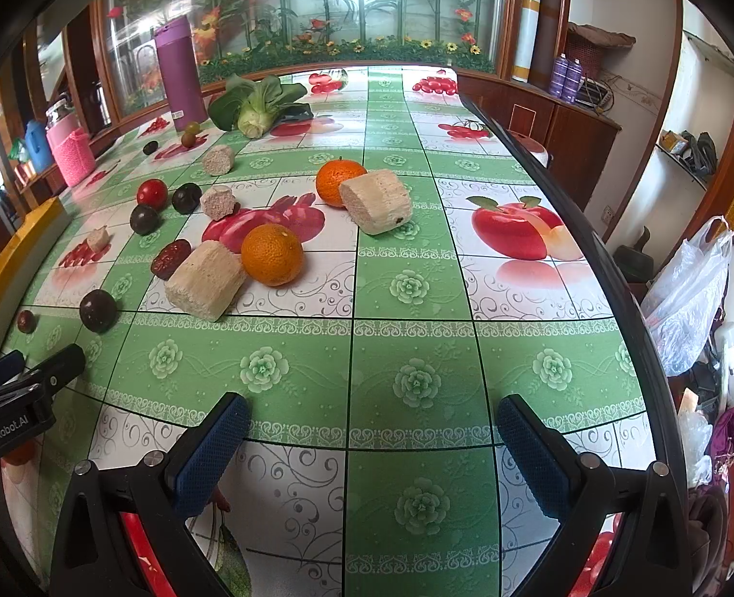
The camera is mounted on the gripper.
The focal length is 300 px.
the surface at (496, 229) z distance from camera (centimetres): 18.2
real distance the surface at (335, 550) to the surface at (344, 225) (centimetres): 17.2
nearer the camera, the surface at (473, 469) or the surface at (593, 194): surface at (473, 469)
